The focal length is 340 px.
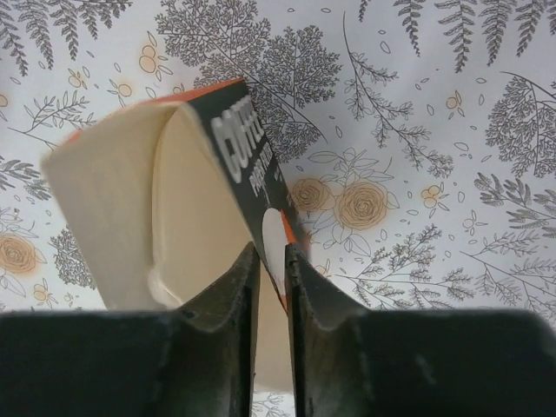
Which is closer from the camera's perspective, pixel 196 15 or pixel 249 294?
pixel 249 294

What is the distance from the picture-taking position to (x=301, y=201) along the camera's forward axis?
25.7cm

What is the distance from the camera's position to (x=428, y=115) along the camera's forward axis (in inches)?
9.06

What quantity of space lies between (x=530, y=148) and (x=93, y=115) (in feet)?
1.009

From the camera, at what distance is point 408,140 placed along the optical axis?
23.7 centimetres

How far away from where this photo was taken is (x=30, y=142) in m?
0.244

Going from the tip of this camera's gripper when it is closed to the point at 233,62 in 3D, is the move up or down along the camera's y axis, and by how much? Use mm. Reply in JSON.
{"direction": "up", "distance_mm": 113}

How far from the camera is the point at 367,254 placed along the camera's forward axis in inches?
10.81

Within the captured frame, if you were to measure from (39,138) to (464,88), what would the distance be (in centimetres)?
29.7

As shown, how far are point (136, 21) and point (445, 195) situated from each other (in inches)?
9.57

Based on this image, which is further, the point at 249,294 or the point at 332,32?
the point at 332,32

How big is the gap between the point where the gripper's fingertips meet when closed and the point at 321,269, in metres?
0.141

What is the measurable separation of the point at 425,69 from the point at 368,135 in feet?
0.176

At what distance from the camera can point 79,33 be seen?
0.706 ft

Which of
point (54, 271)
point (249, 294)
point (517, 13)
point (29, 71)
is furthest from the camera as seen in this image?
point (54, 271)

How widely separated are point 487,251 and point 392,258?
0.076 meters

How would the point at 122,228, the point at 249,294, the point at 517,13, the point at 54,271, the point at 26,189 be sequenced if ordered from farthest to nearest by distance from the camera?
the point at 54,271, the point at 26,189, the point at 517,13, the point at 122,228, the point at 249,294

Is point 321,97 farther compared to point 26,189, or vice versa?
point 26,189

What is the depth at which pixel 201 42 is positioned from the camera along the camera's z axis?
0.707 feet

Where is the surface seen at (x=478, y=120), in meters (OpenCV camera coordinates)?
(0.138, -0.061, 0.230)

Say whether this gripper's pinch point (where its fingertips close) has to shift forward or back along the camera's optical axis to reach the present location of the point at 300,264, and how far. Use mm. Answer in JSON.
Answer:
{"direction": "back", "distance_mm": 35}

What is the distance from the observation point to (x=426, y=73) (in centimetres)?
21.9

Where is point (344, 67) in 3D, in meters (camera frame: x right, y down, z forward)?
(0.044, -0.092, 0.219)

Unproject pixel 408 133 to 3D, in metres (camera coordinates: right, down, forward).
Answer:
(0.092, -0.053, 0.235)

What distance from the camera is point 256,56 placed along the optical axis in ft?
0.715

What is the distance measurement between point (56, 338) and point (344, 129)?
0.224 meters

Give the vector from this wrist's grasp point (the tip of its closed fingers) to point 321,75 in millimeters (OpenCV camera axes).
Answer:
(31, -105, 72)
